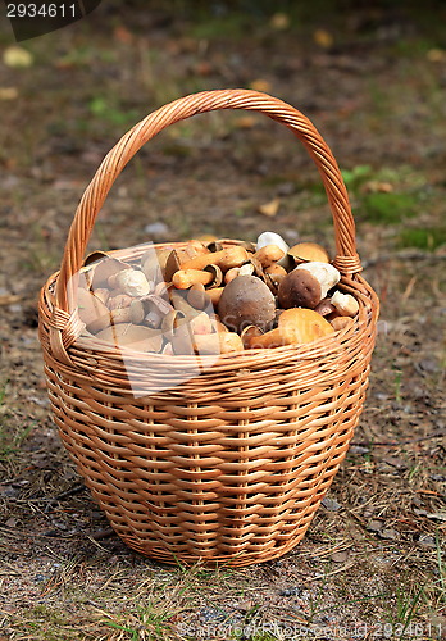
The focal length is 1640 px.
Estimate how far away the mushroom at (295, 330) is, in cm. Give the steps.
Edge pixels: (248, 341), (334, 331)
True size ≈ 8.5 cm
Size in pixels = √((334 − 248)² + (341 − 331)²) = 87 px
Depth = focal length × true size / size in pixels = 1640 × 8.5 / 87 = 160.2 cm
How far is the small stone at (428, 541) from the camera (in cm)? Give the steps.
Edge pixels: (418, 541), (435, 541)
True size ≈ 1.8 cm
Size in pixels = 435 − 418 = 17 px
Depth = focal length × true size / size in pixels = 1640 × 1.8 / 17 = 173.6 cm
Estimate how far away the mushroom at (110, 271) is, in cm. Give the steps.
Edge pixels: (117, 258), (93, 290)
True size ≈ 4.1 cm
Size in pixels = √((117 − 93)² + (290 − 258)²) = 40 px
Depth = focal length × true size / size in pixels = 1640 × 4.1 / 40 = 168.1 cm
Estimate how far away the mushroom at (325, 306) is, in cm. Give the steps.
Edge pixels: (315, 311), (331, 302)
True size ≈ 1.9 cm
Size in pixels = √((331 − 315)² + (311 − 302)²) = 18 px
Depth = focal length × true size / size in pixels = 1640 × 1.9 / 18 = 173.1 cm
